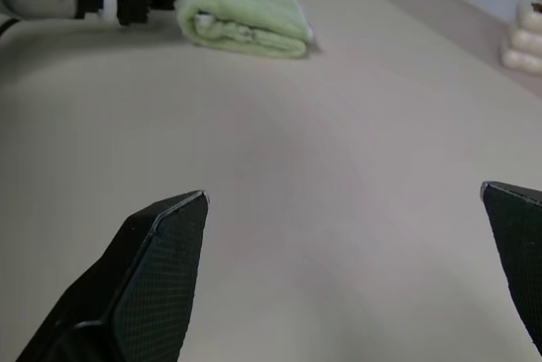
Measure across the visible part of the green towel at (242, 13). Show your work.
Real size ≈ 15.0 cm
Endpoints: (177, 1), (309, 27)
Apparent size = √((309 − 177)² + (27 − 1)²) = 135 px
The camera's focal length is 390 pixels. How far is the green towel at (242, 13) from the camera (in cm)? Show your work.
Depth = focal length × real size ÷ apparent size = 390 × 15.0 ÷ 135 = 43.3 cm
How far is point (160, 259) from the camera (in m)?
0.071
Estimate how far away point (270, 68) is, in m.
0.436
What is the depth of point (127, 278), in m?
0.061
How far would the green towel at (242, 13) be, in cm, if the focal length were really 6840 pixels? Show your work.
Depth = focal length × real size ÷ apparent size = 6840 × 15.0 ÷ 135 = 760.0 cm
